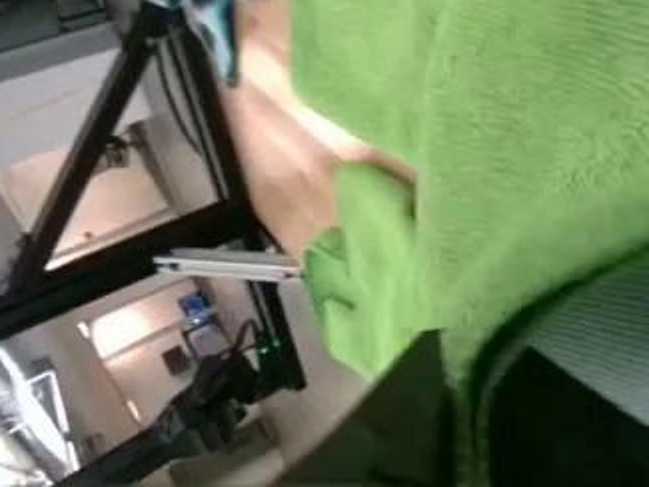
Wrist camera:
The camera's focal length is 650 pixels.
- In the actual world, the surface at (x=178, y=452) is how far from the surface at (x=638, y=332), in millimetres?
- Looks like 747 mm.
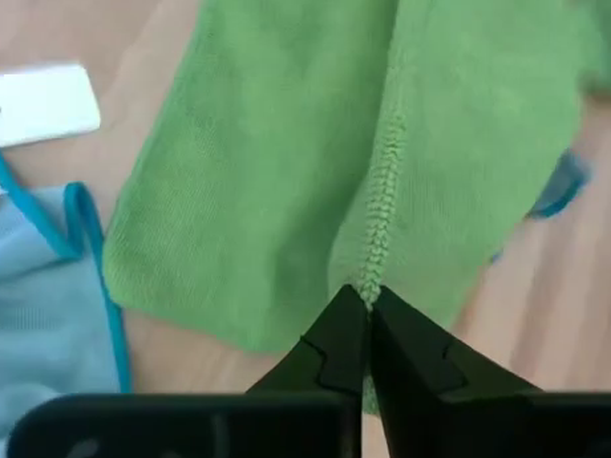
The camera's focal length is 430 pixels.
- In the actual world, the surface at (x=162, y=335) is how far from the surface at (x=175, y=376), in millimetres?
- Looks like 21 mm.
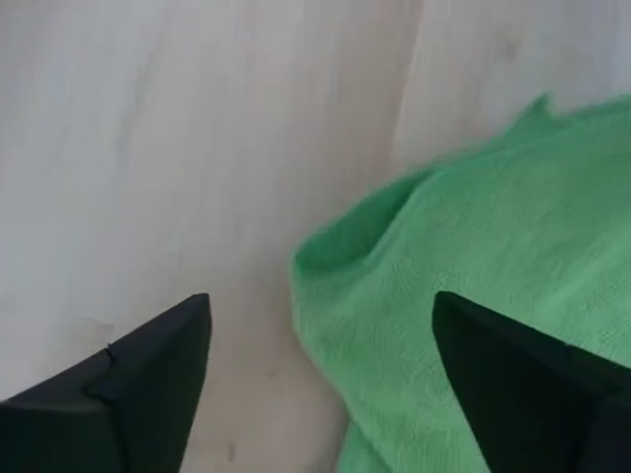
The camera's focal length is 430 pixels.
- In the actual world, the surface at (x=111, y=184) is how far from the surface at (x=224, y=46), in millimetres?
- Looks like 65 mm.
